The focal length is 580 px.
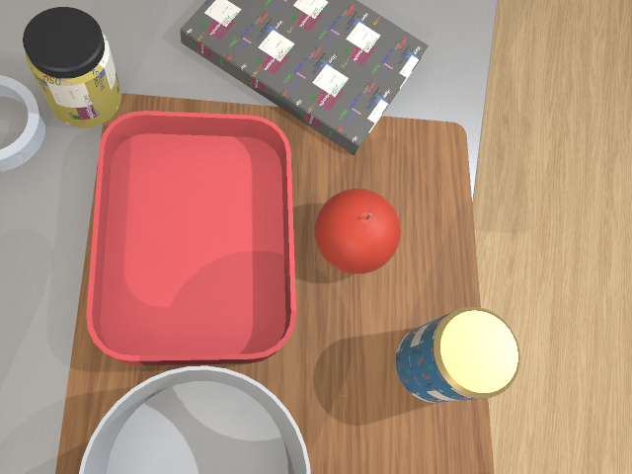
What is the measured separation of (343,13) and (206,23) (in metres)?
0.15

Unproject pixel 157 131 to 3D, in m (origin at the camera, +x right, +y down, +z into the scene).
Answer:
(-0.165, -0.109, 0.592)

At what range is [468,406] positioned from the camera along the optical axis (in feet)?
1.87

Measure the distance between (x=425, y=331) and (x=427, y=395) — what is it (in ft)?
0.21

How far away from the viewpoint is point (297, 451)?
0.46 metres

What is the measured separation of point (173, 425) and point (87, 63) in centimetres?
33.0

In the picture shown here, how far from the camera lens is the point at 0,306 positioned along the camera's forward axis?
522 millimetres

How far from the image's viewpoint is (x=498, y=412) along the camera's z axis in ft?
4.31

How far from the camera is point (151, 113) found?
0.56m

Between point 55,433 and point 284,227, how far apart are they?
11.04 inches

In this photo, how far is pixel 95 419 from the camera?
506 mm

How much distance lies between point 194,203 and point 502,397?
39.58 inches

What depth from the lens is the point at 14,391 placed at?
50.2 centimetres

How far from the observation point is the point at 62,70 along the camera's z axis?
492 mm

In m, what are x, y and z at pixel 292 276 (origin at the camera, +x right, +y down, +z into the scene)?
(-0.022, 0.036, 0.535)

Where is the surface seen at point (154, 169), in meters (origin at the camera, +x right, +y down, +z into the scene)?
(-0.166, -0.069, 0.584)

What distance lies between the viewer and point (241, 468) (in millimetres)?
512

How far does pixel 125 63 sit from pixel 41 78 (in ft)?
0.42
